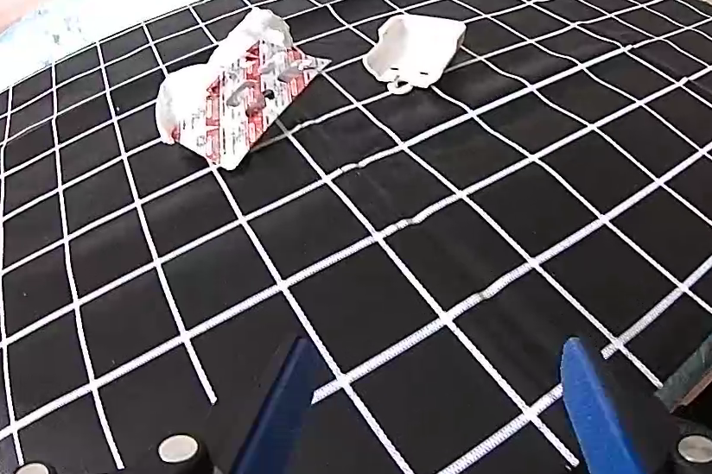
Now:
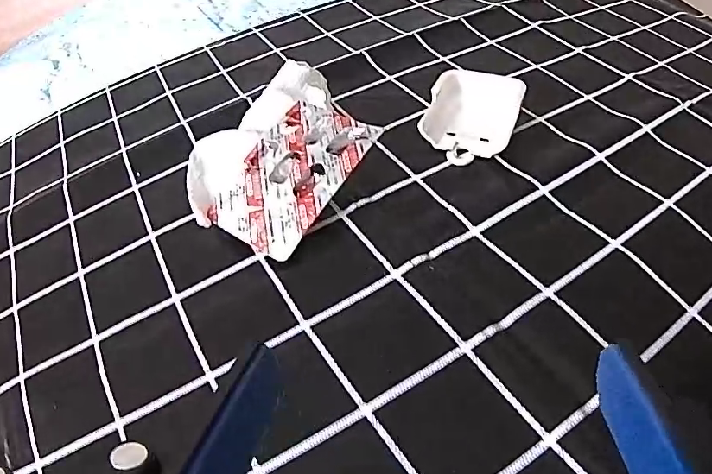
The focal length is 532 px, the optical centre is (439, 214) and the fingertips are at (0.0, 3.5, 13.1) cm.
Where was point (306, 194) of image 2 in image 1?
[256, 115]
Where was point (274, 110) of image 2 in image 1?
[236, 48]
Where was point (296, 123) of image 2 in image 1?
[255, 57]
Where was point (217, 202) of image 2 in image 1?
[180, 123]
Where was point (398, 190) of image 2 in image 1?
[340, 114]
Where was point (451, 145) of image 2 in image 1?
[393, 78]
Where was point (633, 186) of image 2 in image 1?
[561, 113]
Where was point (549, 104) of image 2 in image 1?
[492, 46]
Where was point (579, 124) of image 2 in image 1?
[519, 64]
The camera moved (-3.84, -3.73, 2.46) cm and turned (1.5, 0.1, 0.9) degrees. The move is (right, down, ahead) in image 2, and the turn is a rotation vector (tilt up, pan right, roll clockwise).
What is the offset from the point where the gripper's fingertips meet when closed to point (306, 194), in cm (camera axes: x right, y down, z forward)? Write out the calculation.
In image 1: (256, 115)
Lens distortion: too large to triangulate
Estimated depth ≈ 26.4 cm
Right of the camera = (x − centre x) × depth ÷ focal length = (306 − 439) × 26.4 ÷ 532 = -6.6 cm
Down from the camera = (y − centre y) × depth ÷ focal length = (194 − 214) × 26.4 ÷ 532 = -1.0 cm
Offset = (right, down, depth) − fingertips = (-6.6, -1.0, 26.4) − (0.0, 3.5, 13.1) = (-6.6, -4.5, 13.3) cm
Is that point where the fingertips would close? no
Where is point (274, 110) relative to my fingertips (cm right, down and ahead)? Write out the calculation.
In image 1: (236, 48)
Lens distortion: too large to triangulate
Estimated depth ≈ 29.8 cm
Right of the camera ≈ -9.7 cm
Down from the camera ≈ -6.1 cm
Offset = (right, down, depth) − fingertips = (-9.7, -6.1, 29.8) − (0.0, 3.5, 13.1) = (-9.7, -9.6, 16.7) cm
Is that point where the fingertips would close? no
